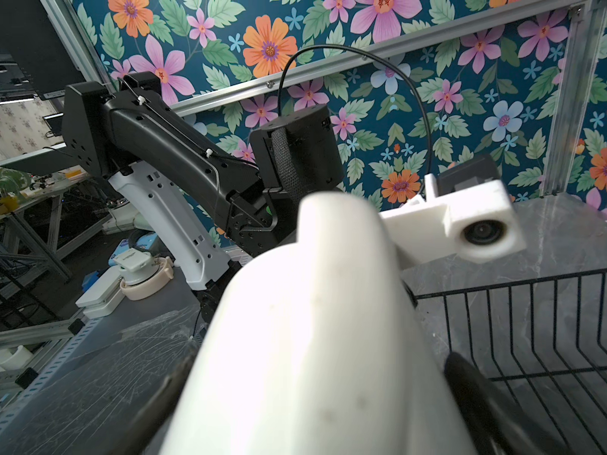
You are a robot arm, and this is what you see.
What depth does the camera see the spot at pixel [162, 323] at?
~612 millimetres
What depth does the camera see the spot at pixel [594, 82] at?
~478 millimetres
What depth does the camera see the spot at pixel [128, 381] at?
~508 millimetres
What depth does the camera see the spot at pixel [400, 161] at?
~651 millimetres
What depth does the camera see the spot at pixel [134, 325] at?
~639 millimetres
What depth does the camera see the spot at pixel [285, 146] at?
~193 millimetres
